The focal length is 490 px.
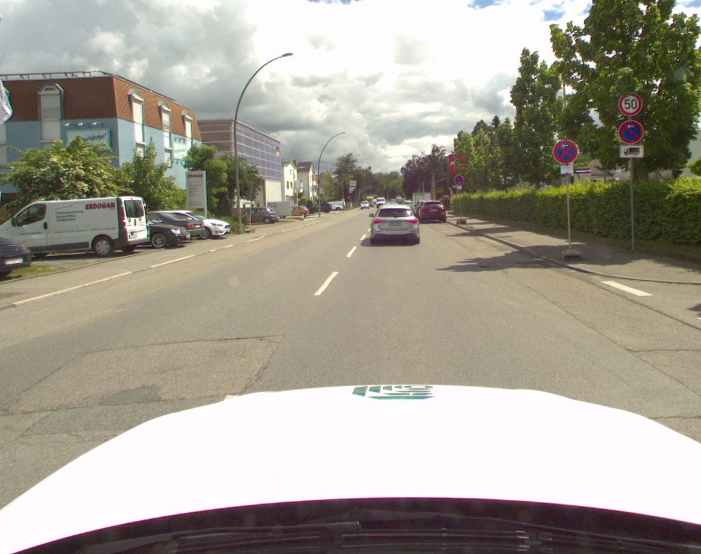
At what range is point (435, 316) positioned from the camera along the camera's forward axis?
6671 mm

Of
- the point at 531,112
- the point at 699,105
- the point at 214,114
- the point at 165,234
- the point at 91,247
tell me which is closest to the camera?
the point at 699,105

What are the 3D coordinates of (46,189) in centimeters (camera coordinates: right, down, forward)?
(-1391, -410, 2357)

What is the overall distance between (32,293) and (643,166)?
611 inches

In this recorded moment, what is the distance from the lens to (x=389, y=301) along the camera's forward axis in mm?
7750

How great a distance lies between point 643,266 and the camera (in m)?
9.93

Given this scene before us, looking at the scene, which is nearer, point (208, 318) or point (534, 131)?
point (208, 318)

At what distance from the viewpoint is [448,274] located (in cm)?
1039

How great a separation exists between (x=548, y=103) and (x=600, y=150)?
10.4 meters

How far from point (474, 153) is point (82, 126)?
30.1 meters

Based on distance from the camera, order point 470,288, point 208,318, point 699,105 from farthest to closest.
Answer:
point 699,105, point 470,288, point 208,318

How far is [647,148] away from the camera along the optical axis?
469 inches

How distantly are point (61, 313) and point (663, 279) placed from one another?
10.3 metres

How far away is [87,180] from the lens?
2405 centimetres

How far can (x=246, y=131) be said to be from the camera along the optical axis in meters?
63.8

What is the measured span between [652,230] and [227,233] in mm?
19057

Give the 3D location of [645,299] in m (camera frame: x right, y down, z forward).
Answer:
(4.49, 0.33, 7.32)

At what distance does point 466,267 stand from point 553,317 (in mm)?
5139

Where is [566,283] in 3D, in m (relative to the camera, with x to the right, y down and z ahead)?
(3.94, 0.11, 8.81)

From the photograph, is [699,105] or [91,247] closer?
[699,105]

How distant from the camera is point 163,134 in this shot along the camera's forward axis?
134 ft

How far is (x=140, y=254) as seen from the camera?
59.0 feet

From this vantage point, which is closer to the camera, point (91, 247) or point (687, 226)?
point (687, 226)
